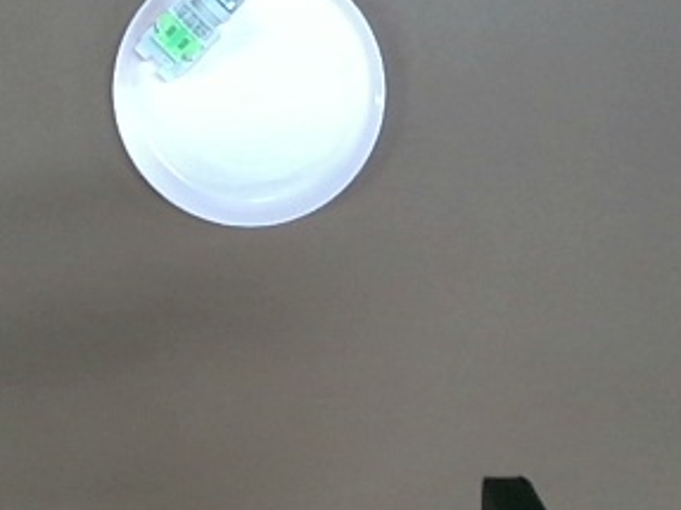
camera to the spot at pixel (492, 160) distance pls
[centimeters] Roughly is fine. Write numbers in words.
Sixty-five centimetres
Guess how far the spot at pixel (309, 437) is from the lens. [centimeters] Roughly is fine. Write numbers in words.
Sixty-nine centimetres
Need depth of the spot at pixel (295, 266) from the camera. [centimeters] Roughly is fine. Write numbers in words.
Sixty-six centimetres
Estimate the distance between the camera and the spot at pixel (107, 141). [centimeters] Roughly is fine. Write numbers in words.
Sixty-three centimetres
How far away does the spot at pixel (136, 361) sit from the point where this was shot in centimeters? Roughly is fine. Write numbers in words.
Sixty-seven centimetres
Along the viewing direction, how far away is the spot at pixel (618, 231) in centimeters? Roughly is fine. Write numbers in words.
Sixty-seven centimetres
Please estimate how far the spot at pixel (618, 231) lies from the spot at pixel (309, 437). [centimeters] Roughly is fine. Write numbers in words.
Twenty-seven centimetres
